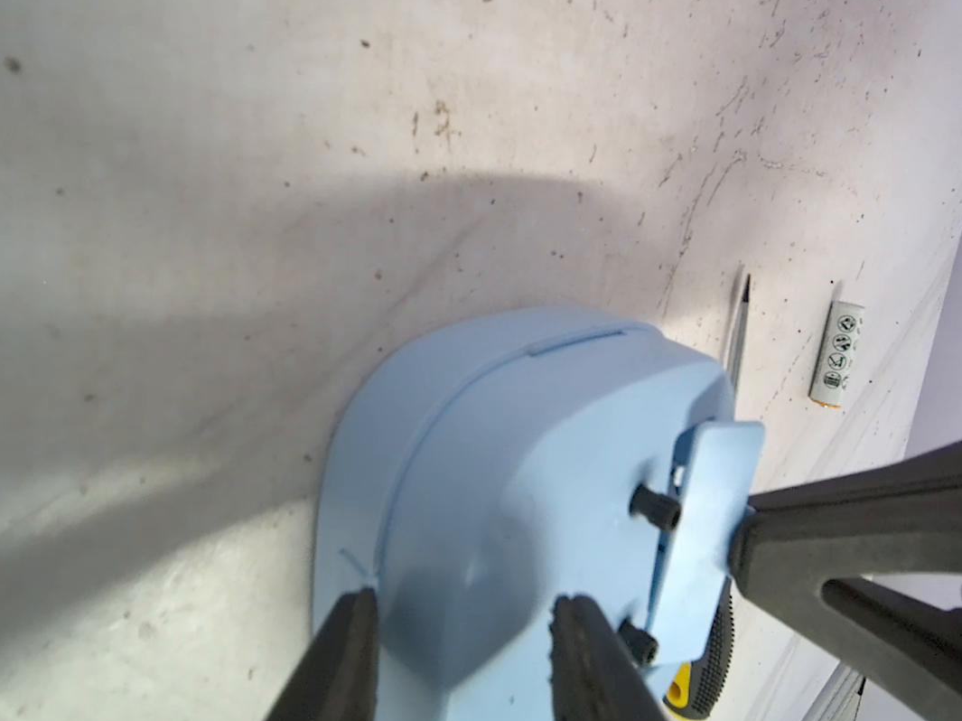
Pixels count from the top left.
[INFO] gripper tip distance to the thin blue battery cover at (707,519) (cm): 6
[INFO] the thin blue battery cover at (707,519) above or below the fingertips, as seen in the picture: above
